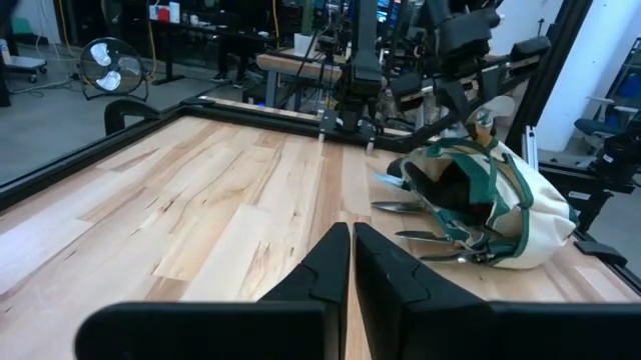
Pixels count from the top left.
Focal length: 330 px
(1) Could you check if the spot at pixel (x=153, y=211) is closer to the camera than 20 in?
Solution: yes
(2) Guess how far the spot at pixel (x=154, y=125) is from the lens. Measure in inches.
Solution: approximately 25 in
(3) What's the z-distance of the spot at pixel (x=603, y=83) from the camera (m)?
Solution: approximately 3.30 m
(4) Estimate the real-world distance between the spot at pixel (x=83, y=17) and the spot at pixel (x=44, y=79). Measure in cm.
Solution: approximately 86 cm
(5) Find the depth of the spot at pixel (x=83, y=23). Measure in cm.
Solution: approximately 375 cm
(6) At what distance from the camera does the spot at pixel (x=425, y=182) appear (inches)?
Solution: approximately 18 in
